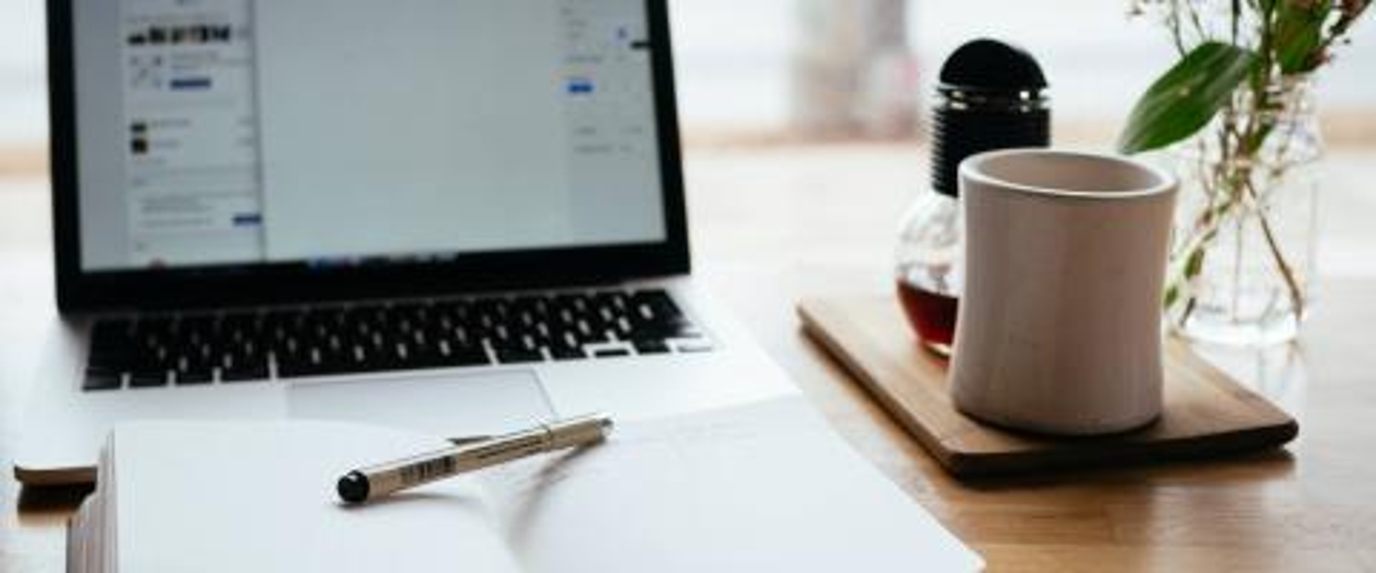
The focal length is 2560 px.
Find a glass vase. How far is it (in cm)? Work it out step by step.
Location: (1248, 219)
Endpoints: (1228, 345), (1277, 81)
Size in the image = √((1277 − 1228)² + (345 − 81)²) = 269 px
Actual size ≈ 12.1 cm
Distance from the camera = focal length × actual size ÷ size in the image = 2560 × 12.1 ÷ 269 = 115.2 cm
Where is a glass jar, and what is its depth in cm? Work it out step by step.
Location: (930, 267)
Endpoints: (930, 193), (933, 350)
Size in the image = √((933 − 930)² + (350 − 193)²) = 157 px
Actual size ≈ 7.0 cm
Distance from the camera = focal length × actual size ÷ size in the image = 2560 × 7.0 ÷ 157 = 114.1 cm
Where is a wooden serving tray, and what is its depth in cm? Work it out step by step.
Location: (1004, 451)
Endpoints: (804, 325), (1279, 445)
Size in the image = √((1279 − 804)² + (445 − 325)²) = 490 px
Actual size ≈ 20.5 cm
Distance from the camera = focal length × actual size ÷ size in the image = 2560 × 20.5 ÷ 490 = 107.1 cm
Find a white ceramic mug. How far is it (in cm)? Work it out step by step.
Location: (1062, 290)
Endpoints: (1056, 434), (1067, 153)
Size in the image = √((1067 − 1056)² + (434 − 153)²) = 281 px
Actual size ≈ 11.2 cm
Distance from the camera = focal length × actual size ÷ size in the image = 2560 × 11.2 ÷ 281 = 102.0 cm
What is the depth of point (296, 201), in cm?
120.4
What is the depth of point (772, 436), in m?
1.02
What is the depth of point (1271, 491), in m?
1.01
